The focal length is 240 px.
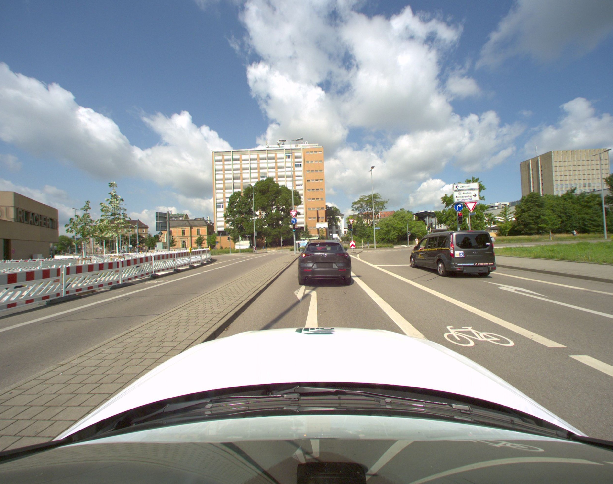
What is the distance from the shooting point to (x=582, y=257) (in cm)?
1094

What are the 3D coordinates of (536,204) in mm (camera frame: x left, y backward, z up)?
(-54955, -55198, 8922)

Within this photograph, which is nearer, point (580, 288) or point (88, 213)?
point (580, 288)

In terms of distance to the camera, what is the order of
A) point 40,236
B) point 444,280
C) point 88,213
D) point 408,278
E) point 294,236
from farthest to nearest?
point 294,236 → point 40,236 → point 88,213 → point 408,278 → point 444,280

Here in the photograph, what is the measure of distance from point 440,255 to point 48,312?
481 inches

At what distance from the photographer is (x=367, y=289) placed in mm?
7156

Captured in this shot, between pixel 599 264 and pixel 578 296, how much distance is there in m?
6.84

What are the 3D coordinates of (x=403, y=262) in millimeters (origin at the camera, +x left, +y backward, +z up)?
(-6327, -15313, -1278)

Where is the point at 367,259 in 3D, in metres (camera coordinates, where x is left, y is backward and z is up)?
(-4.55, -17.59, -1.29)

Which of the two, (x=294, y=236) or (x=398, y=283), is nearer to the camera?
(x=398, y=283)

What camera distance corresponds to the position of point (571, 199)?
6249cm

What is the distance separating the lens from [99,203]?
15.6 m

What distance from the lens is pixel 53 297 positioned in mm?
7322

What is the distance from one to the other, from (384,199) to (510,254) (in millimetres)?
67077

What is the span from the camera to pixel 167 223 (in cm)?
3082

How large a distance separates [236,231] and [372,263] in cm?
4942

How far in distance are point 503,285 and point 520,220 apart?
69278 millimetres

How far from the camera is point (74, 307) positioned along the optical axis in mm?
6473

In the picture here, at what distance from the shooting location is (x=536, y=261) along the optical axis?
11825 millimetres

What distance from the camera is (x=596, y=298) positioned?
551cm

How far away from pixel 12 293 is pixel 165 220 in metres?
24.7

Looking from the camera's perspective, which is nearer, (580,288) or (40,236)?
(580,288)

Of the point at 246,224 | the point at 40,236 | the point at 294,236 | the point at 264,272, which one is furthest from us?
the point at 294,236
